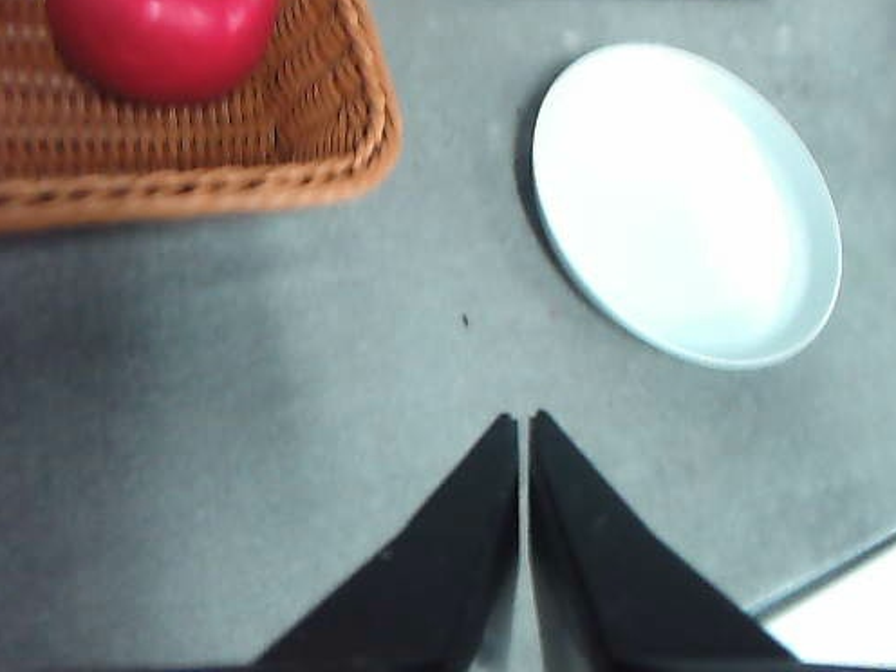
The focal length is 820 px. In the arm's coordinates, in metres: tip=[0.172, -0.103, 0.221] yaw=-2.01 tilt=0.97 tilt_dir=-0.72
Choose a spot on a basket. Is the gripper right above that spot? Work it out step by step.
Basket: pixel (324, 149)
Going straight down, the gripper lands at: (305, 619)
Offset right in the picture ≈ -0.024 m, after correcting for the viewing angle (in raw pixels, the point is right of the landing spot)
Offset up in the picture ≈ 0.161 m
Picture right, in the arm's axes = (cos(yaw), sin(yaw)) = (cos(-2.01), sin(-2.01)) = (-0.425, -0.905)
Picture up, in the arm's axes = (-sin(yaw), cos(yaw)) = (0.905, -0.425)
Move = offset right × picture right + offset up × picture up = -0.024 × (-0.425, -0.905) + 0.161 × (0.905, -0.425) = (0.156, -0.047) m
New position = tip + move = (0.172, -0.103) + (0.156, -0.047) = (0.328, -0.150) m
Distance to move = √(0.156² + (-0.047)²) = 0.163 m
Lined up (within 0.02 m)? 0.163 ≥ 0.02, so no
